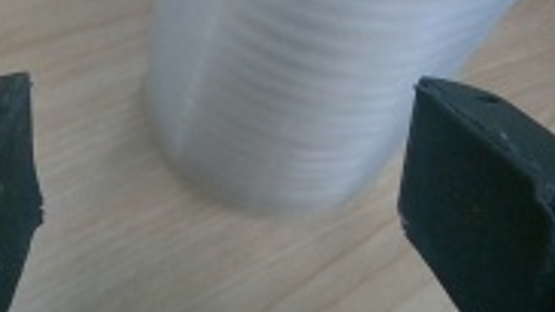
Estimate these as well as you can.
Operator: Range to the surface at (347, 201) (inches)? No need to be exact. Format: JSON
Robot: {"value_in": 7}
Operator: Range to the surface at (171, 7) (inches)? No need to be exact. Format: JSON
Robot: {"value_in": 5}
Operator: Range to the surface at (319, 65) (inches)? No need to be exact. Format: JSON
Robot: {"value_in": 5}
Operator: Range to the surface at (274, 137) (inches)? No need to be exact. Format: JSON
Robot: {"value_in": 6}
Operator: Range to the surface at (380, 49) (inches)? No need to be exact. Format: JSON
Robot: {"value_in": 5}
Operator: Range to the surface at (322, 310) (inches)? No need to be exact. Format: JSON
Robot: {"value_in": 6}
